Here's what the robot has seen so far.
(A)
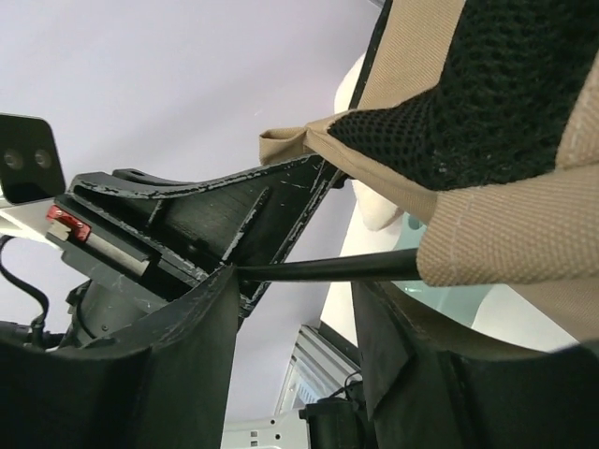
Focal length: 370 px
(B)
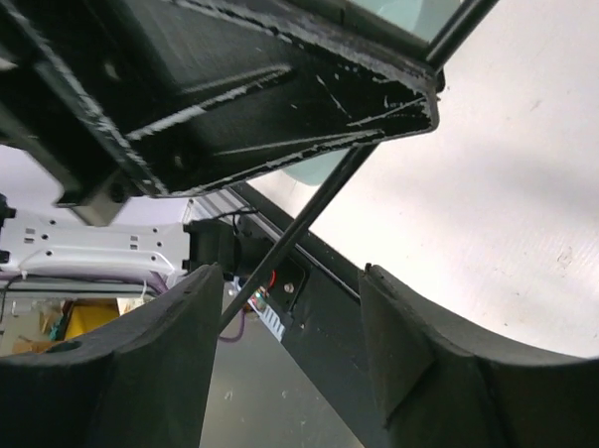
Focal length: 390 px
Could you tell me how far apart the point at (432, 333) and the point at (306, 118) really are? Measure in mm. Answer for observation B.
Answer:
59 millimeters
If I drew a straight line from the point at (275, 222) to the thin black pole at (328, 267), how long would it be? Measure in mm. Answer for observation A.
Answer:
70 millimeters
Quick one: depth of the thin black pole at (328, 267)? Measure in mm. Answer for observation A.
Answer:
106 millimeters
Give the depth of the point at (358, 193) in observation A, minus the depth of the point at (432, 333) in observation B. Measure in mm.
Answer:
522 millimeters
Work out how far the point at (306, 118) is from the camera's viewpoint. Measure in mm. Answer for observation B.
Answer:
99 millimeters
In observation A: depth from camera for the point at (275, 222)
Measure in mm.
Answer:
172 millimeters
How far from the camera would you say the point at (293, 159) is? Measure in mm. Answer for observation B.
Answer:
105 millimeters
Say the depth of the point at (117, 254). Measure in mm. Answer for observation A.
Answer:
160 millimeters
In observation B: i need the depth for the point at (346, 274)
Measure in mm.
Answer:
487 millimeters
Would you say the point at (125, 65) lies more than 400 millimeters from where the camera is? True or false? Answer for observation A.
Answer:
True
